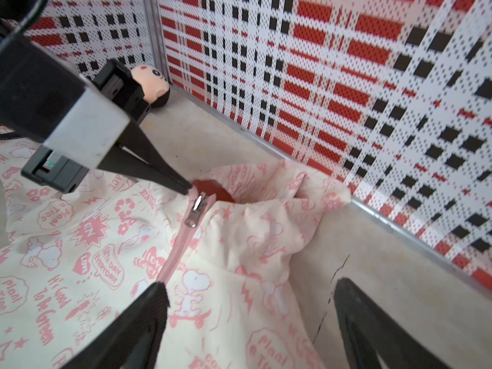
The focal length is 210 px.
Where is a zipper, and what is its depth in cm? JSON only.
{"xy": [200, 204], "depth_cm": 22.3}
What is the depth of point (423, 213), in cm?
39.9
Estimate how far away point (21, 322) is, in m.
0.240
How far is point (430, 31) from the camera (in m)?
0.287
